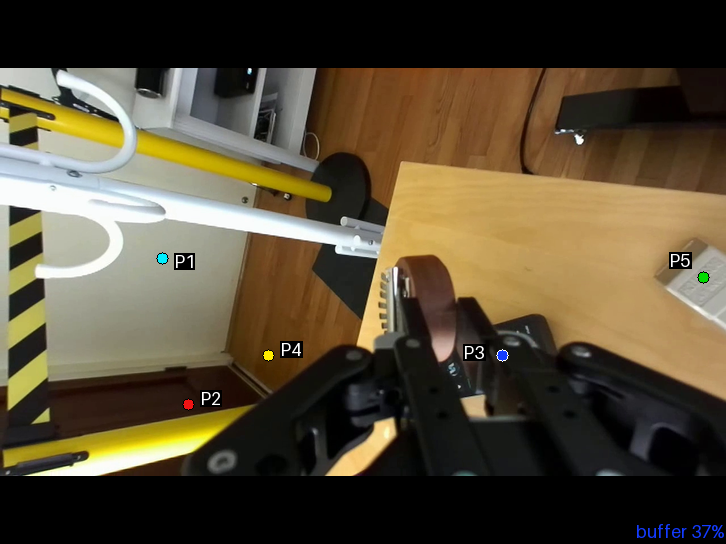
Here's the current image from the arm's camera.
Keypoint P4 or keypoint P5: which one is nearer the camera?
keypoint P5
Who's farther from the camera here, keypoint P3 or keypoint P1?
keypoint P1
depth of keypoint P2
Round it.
182 centimetres
